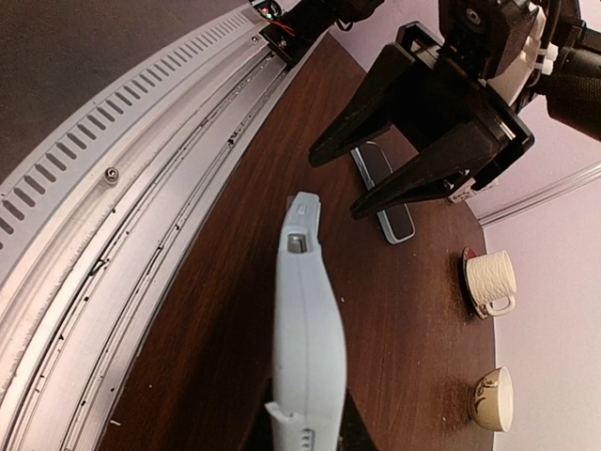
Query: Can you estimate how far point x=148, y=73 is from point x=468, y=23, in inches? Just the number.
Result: 9.8
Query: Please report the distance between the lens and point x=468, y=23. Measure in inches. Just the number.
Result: 3.6
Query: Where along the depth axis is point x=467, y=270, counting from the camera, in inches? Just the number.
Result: 22.6
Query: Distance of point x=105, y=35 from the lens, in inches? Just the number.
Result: 8.2
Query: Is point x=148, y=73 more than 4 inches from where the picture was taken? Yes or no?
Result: Yes
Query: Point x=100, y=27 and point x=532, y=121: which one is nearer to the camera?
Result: point x=100, y=27
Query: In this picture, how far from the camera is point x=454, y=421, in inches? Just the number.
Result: 15.2
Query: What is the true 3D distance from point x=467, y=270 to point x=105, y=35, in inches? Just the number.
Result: 26.4
